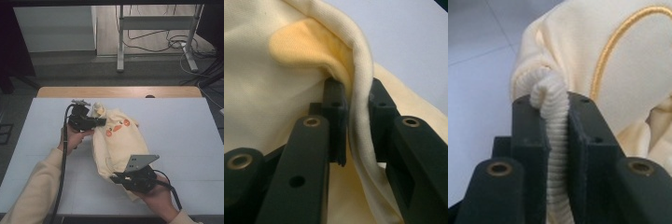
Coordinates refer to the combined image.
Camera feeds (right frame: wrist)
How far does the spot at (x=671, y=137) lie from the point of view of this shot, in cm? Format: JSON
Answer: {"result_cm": 18.8}
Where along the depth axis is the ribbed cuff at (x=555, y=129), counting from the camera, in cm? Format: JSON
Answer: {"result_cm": 9.6}
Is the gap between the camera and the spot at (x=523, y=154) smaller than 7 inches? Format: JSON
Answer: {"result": true}
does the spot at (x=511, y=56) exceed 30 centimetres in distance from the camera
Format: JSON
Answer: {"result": false}
